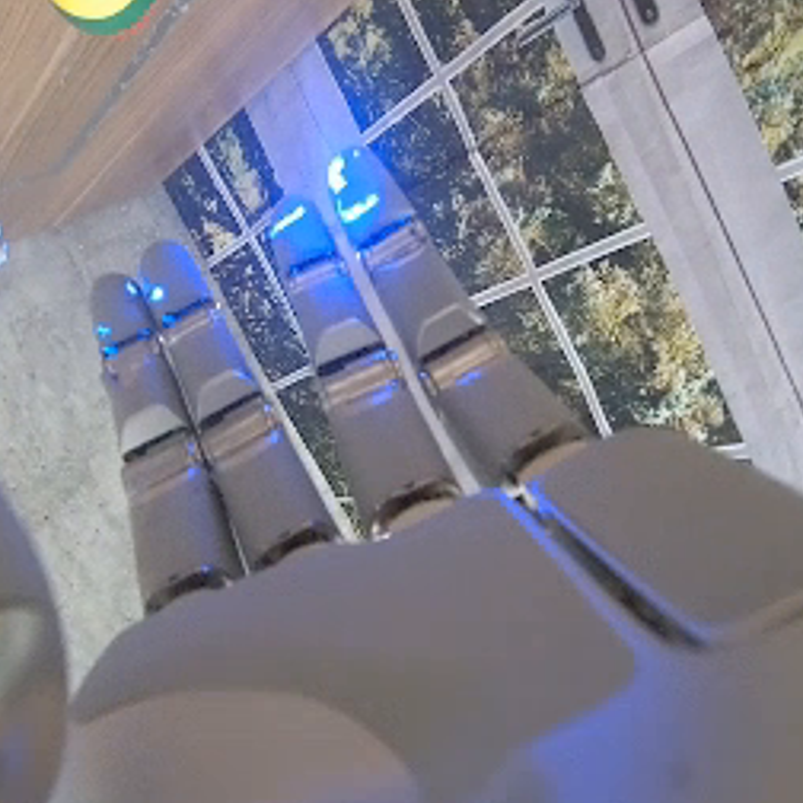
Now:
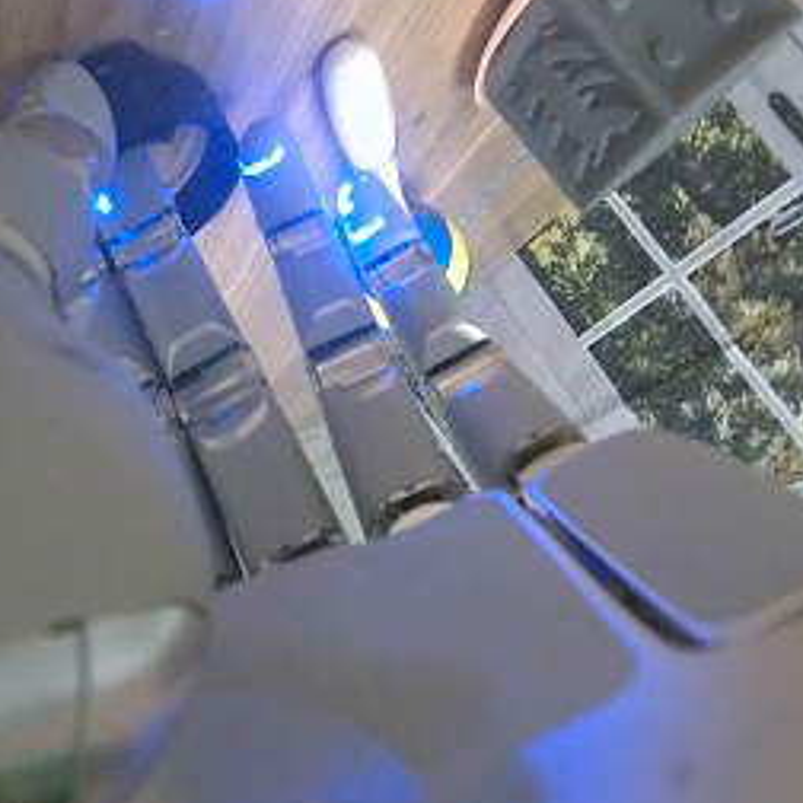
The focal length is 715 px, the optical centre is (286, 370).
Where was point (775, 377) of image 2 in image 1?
[504, 183]
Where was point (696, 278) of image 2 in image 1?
[456, 84]
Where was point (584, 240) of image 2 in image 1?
[373, 34]
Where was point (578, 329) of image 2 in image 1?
[362, 125]
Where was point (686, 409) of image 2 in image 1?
[437, 209]
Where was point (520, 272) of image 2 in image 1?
[318, 61]
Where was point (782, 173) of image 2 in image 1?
out of view
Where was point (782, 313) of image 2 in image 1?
[515, 123]
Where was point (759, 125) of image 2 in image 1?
out of view
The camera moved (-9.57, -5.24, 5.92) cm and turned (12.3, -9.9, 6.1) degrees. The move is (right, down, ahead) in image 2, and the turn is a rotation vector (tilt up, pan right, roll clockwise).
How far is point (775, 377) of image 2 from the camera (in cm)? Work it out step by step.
Match in image 1: (504, 183)
Lens distortion: small, but non-square pixels can throw off triangulation
Depth by eye ≈ 58.8 cm
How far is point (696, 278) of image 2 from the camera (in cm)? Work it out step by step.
Match in image 1: (456, 84)
Lens distortion: small, but non-square pixels can throw off triangulation
Depth by eye ≈ 60.9 cm
